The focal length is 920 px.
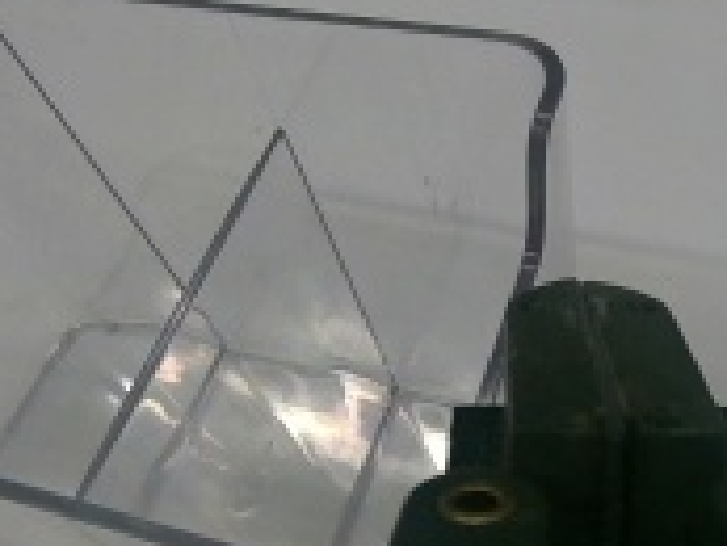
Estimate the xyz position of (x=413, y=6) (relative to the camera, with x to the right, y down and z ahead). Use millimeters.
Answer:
(16, -79, 274)

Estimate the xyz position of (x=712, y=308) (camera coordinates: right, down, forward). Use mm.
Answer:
(76, 8, 191)

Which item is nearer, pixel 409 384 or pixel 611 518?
pixel 611 518

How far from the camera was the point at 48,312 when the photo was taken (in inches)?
8.66

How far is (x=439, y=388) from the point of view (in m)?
0.18

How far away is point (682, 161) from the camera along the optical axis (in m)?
0.22

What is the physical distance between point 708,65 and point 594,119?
35 mm

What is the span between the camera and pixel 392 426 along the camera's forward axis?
184mm

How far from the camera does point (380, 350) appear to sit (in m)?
0.19

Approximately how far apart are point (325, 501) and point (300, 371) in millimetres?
29

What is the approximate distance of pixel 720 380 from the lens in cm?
18.1

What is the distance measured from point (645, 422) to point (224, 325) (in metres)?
0.14

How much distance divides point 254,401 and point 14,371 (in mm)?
60

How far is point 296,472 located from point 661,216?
0.10 metres

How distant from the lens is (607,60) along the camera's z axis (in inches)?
9.54

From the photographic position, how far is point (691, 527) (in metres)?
0.07

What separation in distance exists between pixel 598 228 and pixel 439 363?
0.183ft

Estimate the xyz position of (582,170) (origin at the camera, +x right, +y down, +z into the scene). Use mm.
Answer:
(55, -26, 223)

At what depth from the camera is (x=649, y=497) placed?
72 millimetres
